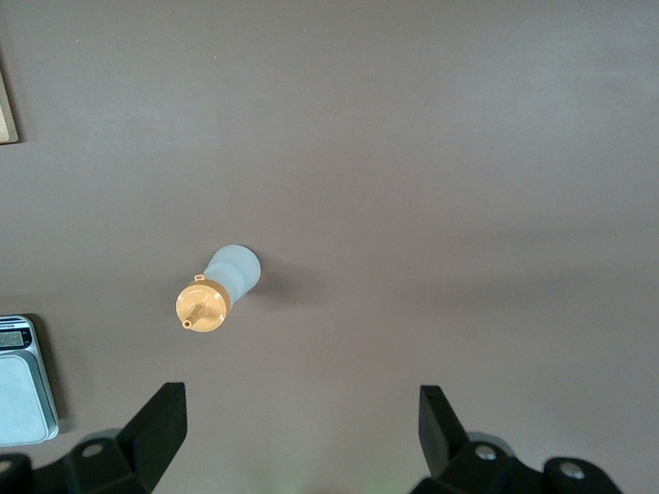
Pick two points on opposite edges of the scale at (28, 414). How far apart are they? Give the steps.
Real size: about 19.0 cm
Opposite edges: (29, 320), (29, 443)
Size in the image = 443 - 320 = 123 px
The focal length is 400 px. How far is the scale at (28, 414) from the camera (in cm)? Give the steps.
Depth = focal length * real size / size in the image = 400 * 19.0 / 123 = 61.8 cm
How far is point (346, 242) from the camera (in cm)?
55.5
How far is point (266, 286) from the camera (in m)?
0.57
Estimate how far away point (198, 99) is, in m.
0.52
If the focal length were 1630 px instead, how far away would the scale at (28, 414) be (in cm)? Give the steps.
Depth = focal length * real size / size in the image = 1630 * 19.0 / 123 = 251.8 cm
